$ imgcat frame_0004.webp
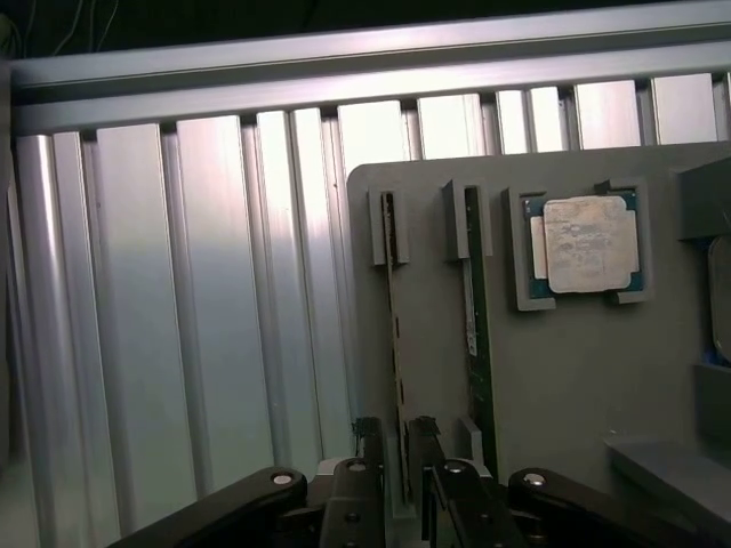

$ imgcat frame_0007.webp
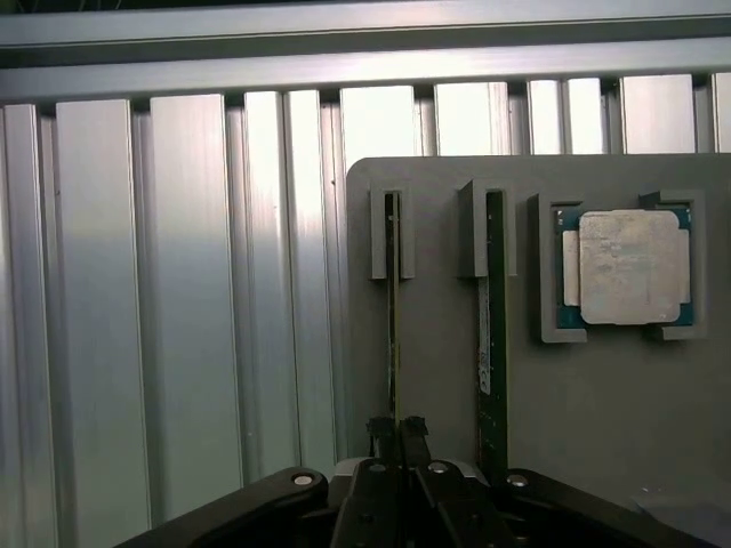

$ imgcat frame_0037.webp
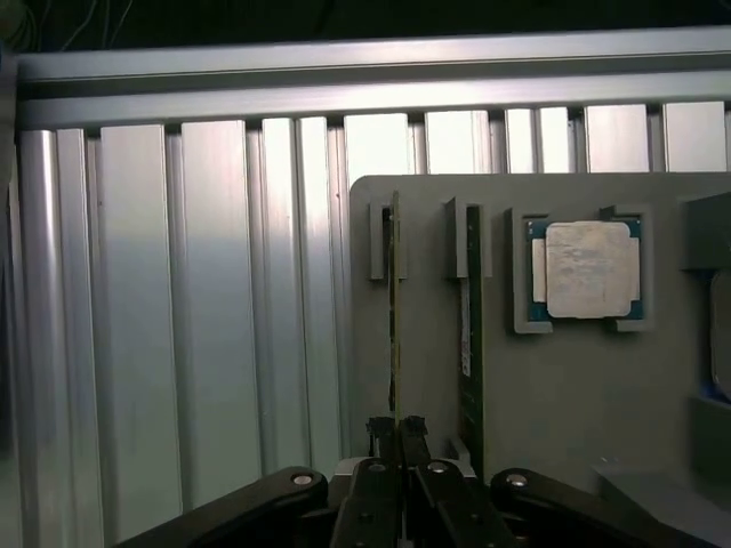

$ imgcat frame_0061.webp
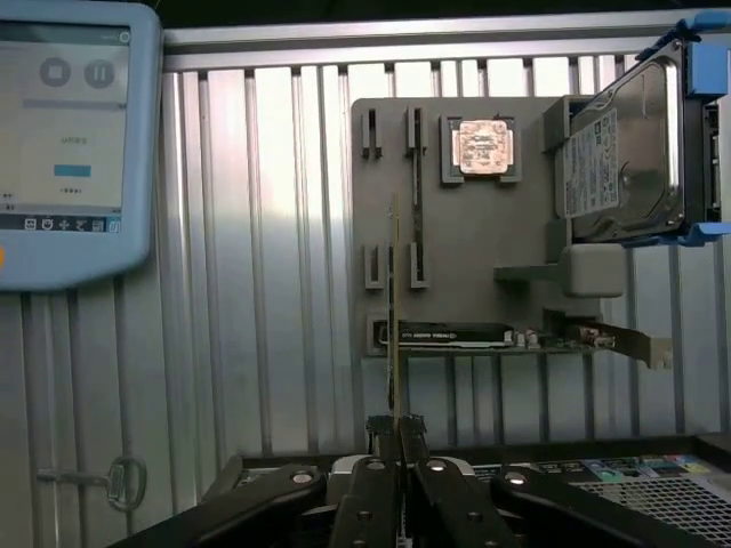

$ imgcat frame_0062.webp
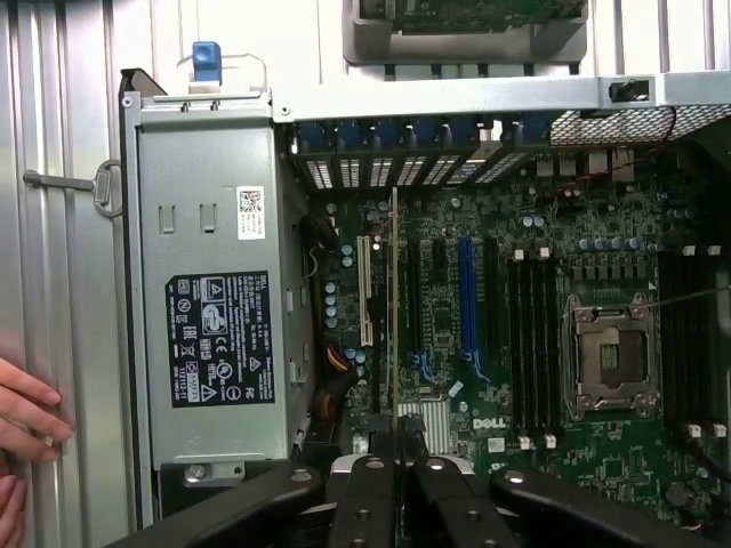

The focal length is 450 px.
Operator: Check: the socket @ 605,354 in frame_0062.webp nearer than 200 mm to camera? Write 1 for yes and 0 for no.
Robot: 0
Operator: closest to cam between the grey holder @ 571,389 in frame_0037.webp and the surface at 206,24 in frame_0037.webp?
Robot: the grey holder @ 571,389 in frame_0037.webp
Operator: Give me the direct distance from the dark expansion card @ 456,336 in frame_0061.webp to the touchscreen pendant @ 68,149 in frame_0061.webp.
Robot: about 327 mm
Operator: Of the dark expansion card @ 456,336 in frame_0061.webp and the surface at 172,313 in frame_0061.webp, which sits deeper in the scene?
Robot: the surface at 172,313 in frame_0061.webp
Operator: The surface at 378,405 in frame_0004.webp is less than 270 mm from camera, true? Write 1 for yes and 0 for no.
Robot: 1
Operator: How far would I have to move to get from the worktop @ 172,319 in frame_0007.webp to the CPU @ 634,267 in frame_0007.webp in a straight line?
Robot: about 185 mm
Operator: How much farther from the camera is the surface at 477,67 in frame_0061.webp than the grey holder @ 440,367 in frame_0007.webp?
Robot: 202 mm
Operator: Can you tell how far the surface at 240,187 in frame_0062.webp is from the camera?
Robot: about 216 mm
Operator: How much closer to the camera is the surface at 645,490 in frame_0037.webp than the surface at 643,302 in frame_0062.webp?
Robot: 166 mm
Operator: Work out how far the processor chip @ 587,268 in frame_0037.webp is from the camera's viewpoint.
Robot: about 200 mm
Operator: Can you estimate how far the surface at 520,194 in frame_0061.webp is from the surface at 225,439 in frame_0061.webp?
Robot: about 323 mm
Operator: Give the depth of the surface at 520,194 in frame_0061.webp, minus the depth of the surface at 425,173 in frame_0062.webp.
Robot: 59 mm
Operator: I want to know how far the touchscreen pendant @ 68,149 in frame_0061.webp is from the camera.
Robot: about 347 mm
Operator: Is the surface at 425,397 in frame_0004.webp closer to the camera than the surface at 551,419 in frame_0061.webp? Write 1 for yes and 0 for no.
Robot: 1
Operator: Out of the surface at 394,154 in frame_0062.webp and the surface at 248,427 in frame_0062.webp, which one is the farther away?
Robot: the surface at 394,154 in frame_0062.webp
